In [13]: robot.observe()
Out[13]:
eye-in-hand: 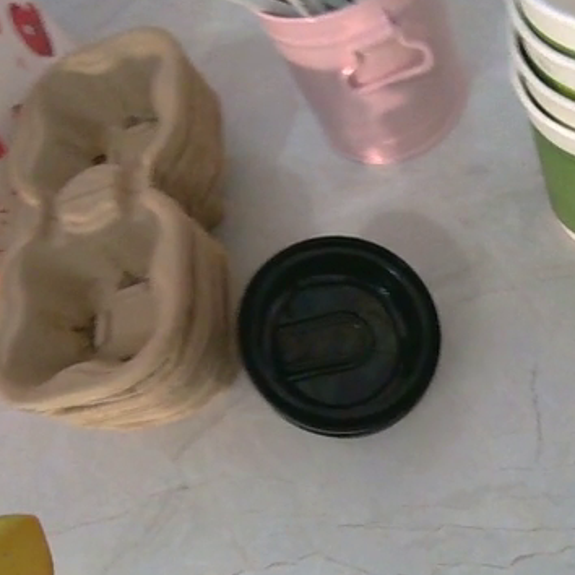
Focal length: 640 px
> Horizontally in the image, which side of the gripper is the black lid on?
left
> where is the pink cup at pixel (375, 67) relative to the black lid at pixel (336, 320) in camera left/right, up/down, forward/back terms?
right by 0.019 m; up by 0.122 m; forward by 0.007 m
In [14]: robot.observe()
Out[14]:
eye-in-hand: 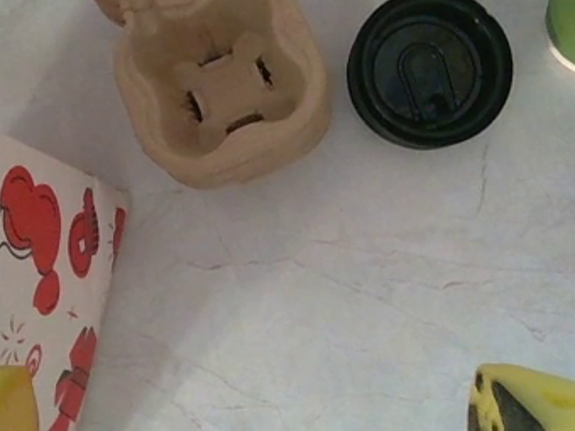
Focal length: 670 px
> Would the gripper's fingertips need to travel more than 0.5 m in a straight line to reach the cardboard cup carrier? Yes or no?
no
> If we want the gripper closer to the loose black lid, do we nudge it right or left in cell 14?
right
